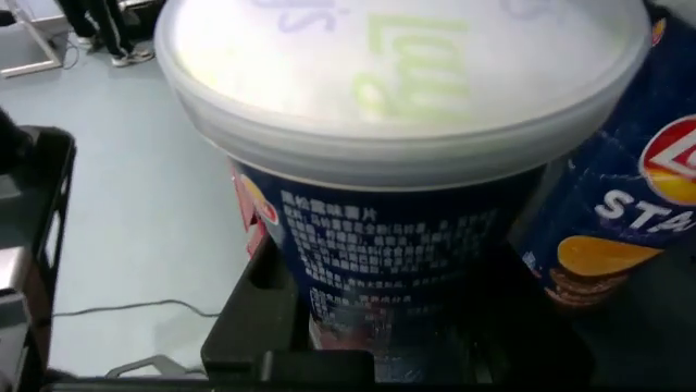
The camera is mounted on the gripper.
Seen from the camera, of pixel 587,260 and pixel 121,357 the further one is pixel 121,357.
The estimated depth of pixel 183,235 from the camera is fifty-four inches.
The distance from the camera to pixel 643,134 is six inches.
